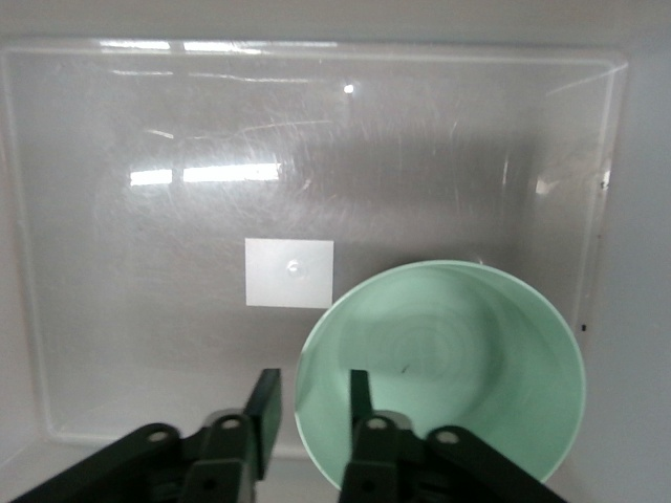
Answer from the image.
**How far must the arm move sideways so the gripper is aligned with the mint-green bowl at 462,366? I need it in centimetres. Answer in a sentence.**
The side offset from the fingertips to the mint-green bowl at 462,366 works out to 7.6 cm to the right.

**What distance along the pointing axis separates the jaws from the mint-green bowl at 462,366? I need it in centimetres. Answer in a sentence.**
The along-axis distance from the fingertips to the mint-green bowl at 462,366 works out to 5.0 cm.

